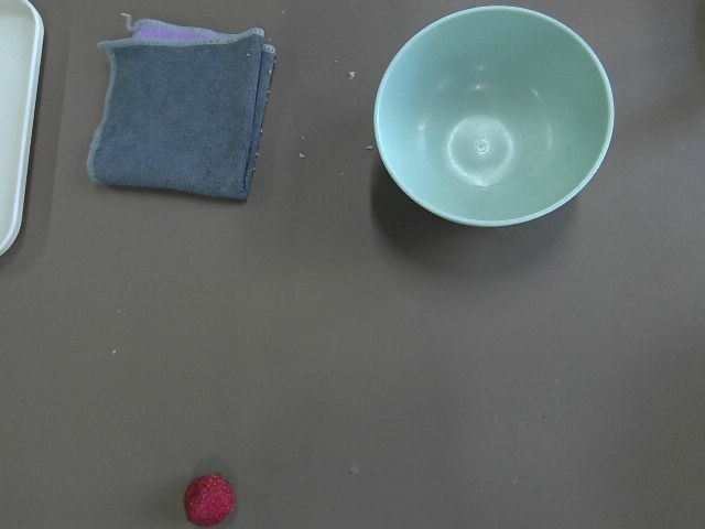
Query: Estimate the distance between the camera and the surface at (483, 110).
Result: roughly 343 millimeters
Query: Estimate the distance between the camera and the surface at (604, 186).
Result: roughly 333 millimeters
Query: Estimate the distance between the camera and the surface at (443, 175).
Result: roughly 337 millimeters
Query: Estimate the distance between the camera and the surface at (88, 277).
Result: roughly 379 millimeters
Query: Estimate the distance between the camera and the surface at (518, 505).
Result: roughly 313 millimeters
